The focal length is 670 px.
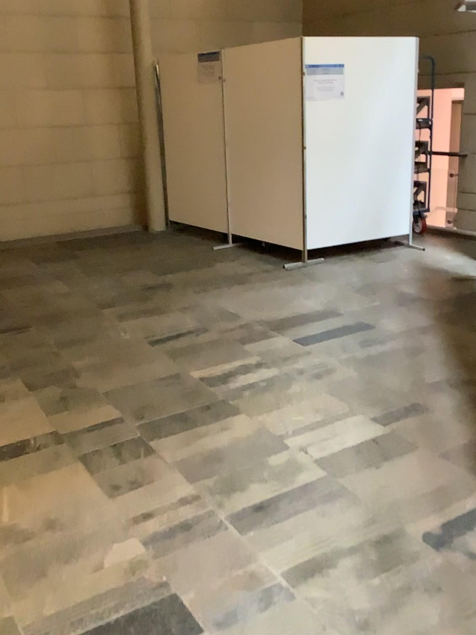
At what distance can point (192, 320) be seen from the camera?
469 cm

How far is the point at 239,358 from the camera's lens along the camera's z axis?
4004 mm

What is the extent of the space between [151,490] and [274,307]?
7.81ft

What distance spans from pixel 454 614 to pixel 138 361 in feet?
8.00

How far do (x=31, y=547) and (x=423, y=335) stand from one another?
2.69 m

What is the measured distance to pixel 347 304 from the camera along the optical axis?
15.9 feet

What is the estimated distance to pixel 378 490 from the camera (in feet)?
8.57

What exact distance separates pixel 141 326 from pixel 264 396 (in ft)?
4.65

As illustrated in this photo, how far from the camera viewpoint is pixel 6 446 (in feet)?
10.1

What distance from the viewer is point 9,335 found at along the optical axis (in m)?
4.50

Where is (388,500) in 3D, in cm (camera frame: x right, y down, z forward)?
(56, 69, 255)

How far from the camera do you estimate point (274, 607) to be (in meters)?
2.06

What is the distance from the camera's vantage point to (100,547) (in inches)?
92.9

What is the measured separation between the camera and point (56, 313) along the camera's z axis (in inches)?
194

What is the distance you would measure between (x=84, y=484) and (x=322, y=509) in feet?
3.13

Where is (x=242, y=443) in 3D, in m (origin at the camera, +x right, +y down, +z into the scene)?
(0.02, 0.56, 3.02)

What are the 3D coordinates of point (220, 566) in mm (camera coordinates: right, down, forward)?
(-56, 816, 2242)
